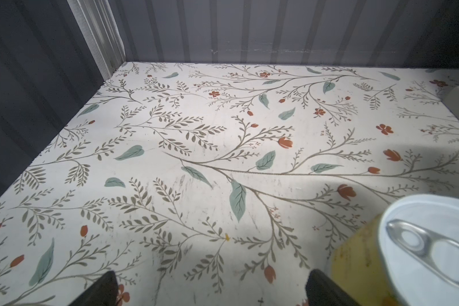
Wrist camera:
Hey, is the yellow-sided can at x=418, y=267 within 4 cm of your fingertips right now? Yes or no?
No.
